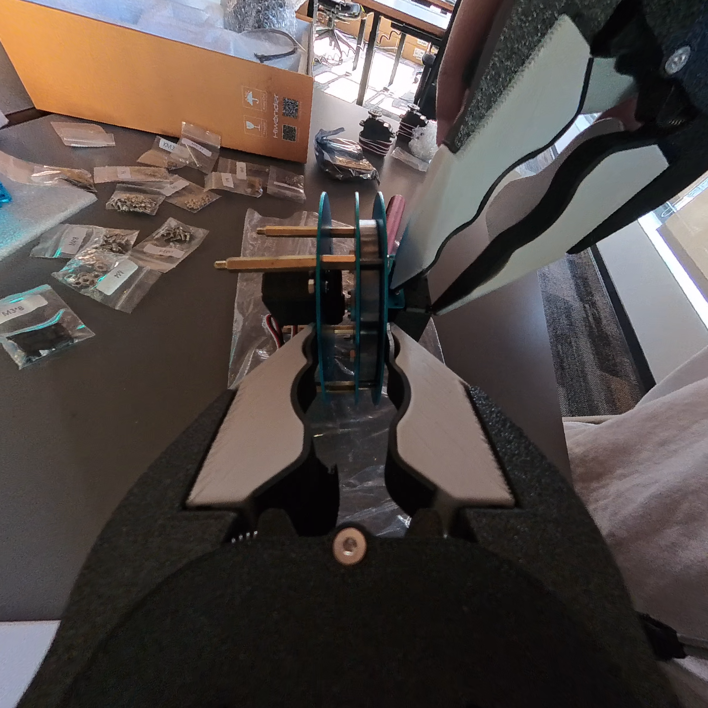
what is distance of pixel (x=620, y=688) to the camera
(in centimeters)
3.8 cm.
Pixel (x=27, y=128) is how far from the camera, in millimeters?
295 mm.
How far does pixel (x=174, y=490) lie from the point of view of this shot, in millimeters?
64 mm.
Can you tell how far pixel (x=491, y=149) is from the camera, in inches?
4.0 in.
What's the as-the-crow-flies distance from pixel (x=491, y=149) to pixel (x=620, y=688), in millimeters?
131 mm.
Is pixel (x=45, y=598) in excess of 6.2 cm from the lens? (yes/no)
Yes.
